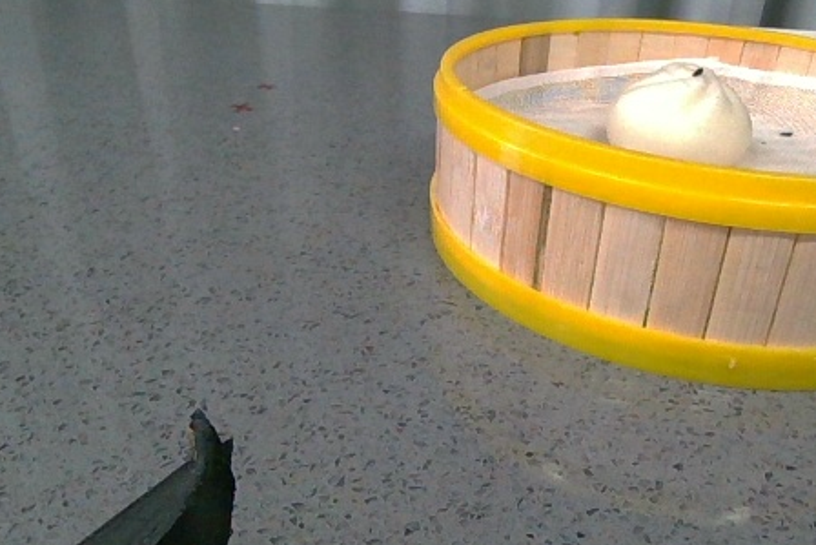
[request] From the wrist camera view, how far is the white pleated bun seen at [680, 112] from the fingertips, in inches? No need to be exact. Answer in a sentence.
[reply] Distance from the claw tips to the white pleated bun seen at [680, 112] is estimated at 9 in.
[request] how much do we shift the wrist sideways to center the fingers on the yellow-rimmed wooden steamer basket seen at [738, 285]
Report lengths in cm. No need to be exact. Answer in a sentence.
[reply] The sideways correction needed to align the end effector with the yellow-rimmed wooden steamer basket seen at [738, 285] is 7 cm right.
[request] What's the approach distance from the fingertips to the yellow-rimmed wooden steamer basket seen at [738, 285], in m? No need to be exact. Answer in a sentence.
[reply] The along-axis distance from the fingertips to the yellow-rimmed wooden steamer basket seen at [738, 285] works out to 0.10 m.
